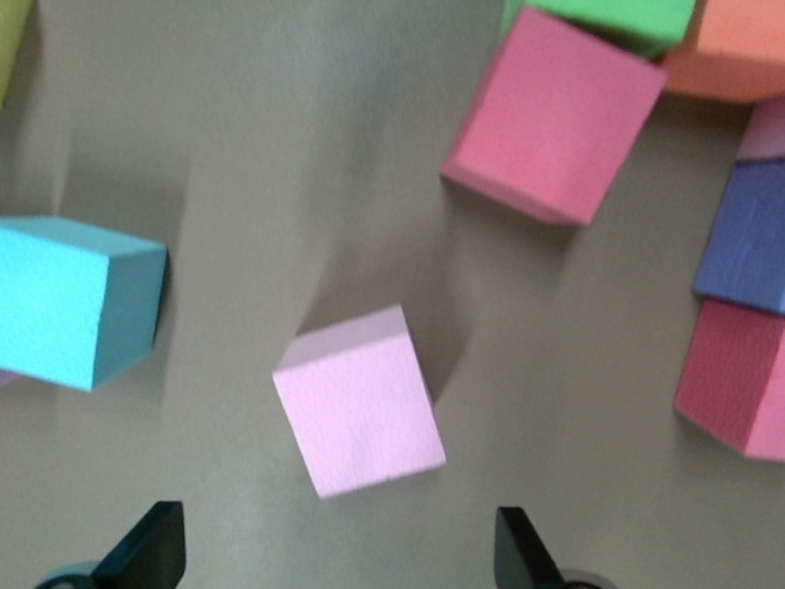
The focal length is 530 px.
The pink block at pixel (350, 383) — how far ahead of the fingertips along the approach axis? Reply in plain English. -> The remaining forward travel before the fingers are even with the pink block at pixel (350, 383) is 5.8 centimeters.
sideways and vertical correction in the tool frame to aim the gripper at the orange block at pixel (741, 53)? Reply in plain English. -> Aligning the claw with the orange block at pixel (741, 53) in the gripper's frame takes 14.3 centimeters to the right and 16.0 centimeters up.
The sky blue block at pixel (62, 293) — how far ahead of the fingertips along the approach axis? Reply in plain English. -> The remaining forward travel before the fingers are even with the sky blue block at pixel (62, 293) is 5.8 centimeters.
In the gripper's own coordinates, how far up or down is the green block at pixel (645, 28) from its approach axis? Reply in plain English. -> The up/down offset of the green block at pixel (645, 28) from the tool axis, in the gripper's frame, is 16.8 centimeters up.
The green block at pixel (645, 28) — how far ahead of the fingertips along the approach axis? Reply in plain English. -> The remaining forward travel before the fingers are even with the green block at pixel (645, 28) is 3.7 centimeters.
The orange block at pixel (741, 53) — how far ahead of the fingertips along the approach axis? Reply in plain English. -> The remaining forward travel before the fingers are even with the orange block at pixel (741, 53) is 3.9 centimeters.
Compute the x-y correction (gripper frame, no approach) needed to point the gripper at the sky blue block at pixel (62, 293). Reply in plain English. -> In the end effector's frame, pointing the fingers straight at the sky blue block at pixel (62, 293) calls for a shift of 11.8 centimeters to the left and 7.4 centimeters up.
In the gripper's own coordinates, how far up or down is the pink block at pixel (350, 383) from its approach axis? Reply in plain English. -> In gripper coordinates, the vertical correction needed to align with the pink block at pixel (350, 383) is 3.7 centimeters up.
